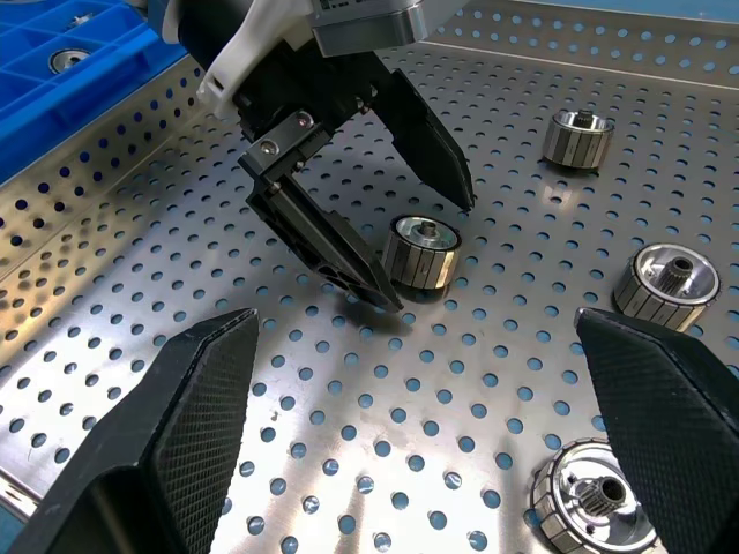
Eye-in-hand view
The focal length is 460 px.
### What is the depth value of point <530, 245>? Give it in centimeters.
About 23.8 cm from the camera.

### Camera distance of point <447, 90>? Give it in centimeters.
Estimated at 33.0 cm.

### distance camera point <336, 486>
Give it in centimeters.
It's about 17.3 cm away.

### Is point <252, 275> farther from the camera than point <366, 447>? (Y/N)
Y

